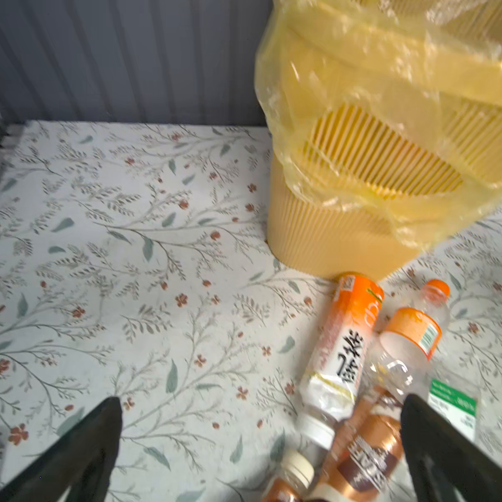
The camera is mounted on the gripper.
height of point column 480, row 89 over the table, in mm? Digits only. 291
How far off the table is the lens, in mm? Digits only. 370
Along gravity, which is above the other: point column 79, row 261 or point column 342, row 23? point column 342, row 23
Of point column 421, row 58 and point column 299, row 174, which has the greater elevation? point column 421, row 58
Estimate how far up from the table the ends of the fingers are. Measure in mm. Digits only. 264
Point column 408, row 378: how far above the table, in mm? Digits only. 49
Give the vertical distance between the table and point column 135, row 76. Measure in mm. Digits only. 70
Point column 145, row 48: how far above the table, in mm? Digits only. 113
